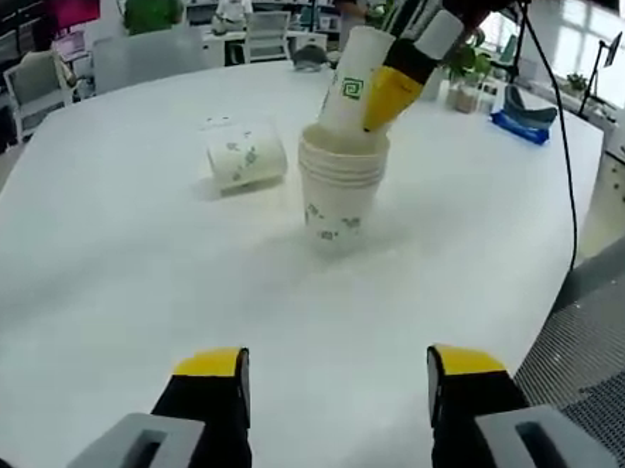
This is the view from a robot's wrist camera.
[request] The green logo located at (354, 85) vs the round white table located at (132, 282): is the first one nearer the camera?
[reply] Yep.
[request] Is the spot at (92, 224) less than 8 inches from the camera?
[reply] Nope.
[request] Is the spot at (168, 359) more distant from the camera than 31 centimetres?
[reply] Nope.
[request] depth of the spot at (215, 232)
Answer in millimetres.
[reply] 297 millimetres.
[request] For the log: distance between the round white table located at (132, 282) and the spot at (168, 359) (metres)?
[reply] 0.091 metres.
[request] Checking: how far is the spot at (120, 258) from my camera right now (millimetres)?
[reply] 259 millimetres.
